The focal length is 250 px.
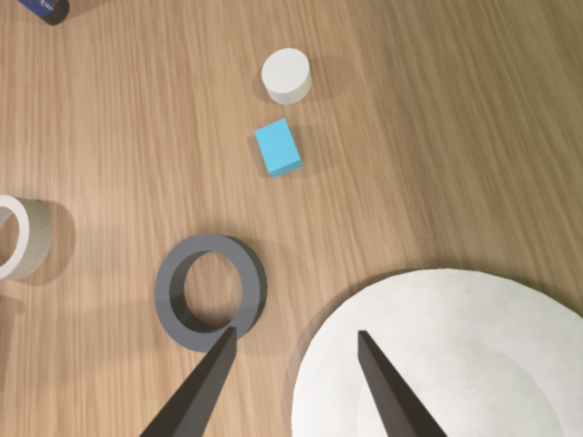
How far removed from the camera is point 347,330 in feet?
0.711

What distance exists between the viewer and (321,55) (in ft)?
0.891

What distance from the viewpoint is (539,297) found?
7.50 inches

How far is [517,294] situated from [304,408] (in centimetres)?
19.5

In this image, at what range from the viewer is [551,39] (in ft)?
0.747

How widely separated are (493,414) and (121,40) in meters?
0.565

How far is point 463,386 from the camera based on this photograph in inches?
7.96

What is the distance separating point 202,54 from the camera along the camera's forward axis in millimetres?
303

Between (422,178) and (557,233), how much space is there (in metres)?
0.113

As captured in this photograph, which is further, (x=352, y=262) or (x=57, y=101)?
(x=57, y=101)

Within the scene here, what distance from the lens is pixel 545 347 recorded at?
0.622ft

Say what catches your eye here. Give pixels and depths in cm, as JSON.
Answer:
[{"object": "block", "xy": [278, 148], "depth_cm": 24.7}, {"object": "cap", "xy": [287, 76], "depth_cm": 25.3}]

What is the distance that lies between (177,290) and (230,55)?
0.898ft

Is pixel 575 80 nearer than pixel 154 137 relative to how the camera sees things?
Yes

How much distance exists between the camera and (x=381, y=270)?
23.0cm

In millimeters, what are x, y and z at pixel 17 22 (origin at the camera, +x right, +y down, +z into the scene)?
(-416, -299, 380)

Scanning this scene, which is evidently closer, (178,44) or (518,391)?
(518,391)

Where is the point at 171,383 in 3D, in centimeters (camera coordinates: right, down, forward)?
(-12.2, 16.9, 25.5)
